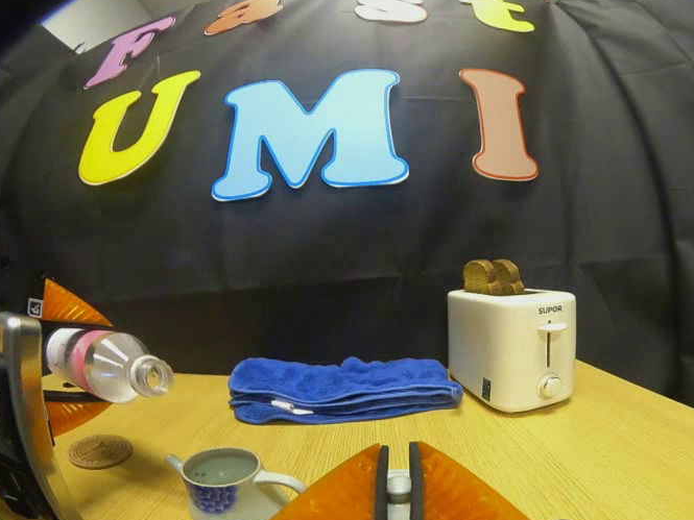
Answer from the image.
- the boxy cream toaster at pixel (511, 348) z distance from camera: 34.5 cm
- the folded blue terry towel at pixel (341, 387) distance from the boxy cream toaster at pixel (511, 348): 24.1 cm
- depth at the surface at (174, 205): 62.7 cm
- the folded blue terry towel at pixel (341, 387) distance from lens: 44.0 cm
